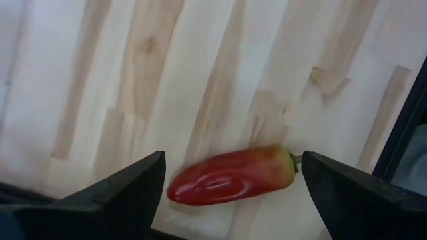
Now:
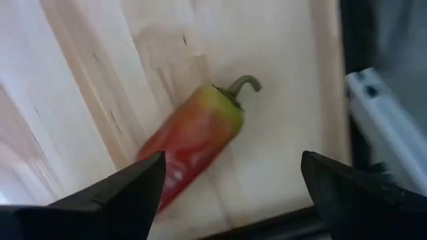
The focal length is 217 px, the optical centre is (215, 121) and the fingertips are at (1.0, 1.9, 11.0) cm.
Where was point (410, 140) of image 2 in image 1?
out of view
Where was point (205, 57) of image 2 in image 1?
[289, 128]
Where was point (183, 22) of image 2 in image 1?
[290, 100]
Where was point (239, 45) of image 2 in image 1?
[314, 134]
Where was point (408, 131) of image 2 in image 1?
out of view
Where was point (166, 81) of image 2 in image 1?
[256, 127]
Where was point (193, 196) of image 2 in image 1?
[217, 210]
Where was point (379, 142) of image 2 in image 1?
out of view
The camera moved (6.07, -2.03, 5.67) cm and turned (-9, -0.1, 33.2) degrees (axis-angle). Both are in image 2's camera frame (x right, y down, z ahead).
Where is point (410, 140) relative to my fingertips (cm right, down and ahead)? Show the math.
Match in image 1: out of view, so can't triangulate
Depth by eye: about 13.6 cm
Right of the camera: about 12.4 cm
Down from the camera: about 1.2 cm
From the fingertips = (right, down, depth) - fingertips = (12.4, 1.2, 13.6) - (1.0, 1.9, 11.0) = (11.4, -0.7, 2.6) cm
Between the fingers? no
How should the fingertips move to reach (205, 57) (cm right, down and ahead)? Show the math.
Match in image 1: (289, 128)
Lens distortion: small
With the camera's turn undone = (289, 128) rotated by (9, 0.1, -33.2) degrees = (273, 53)
Parallax in x = 273 - 205 = 68 px
Pixels from centre = 273 - 215 = 58 px
Depth = (focal length * move right - pixels from centre * move ahead) / parallax = (217 * 6.07 - 58 * 5.67) / 68 = (1317.19 - 328.86) / 68 = 988.33 / 68 = 14.5 cm
Right of the camera = (x - centre x) * depth / focal length = (205 - 215) * 14.5 / 217 = -0.7 cm
Down from the camera = (y - centre y) * depth / focal length = (57 - 121) * 14.5 / 217 = -4.3 cm
From the fingertips = (right, down, depth) - fingertips = (-0.7, -4.3, 14.5) - (1.0, 1.9, 11.0) = (-1.7, -6.2, 3.5) cm
Between the fingers? no
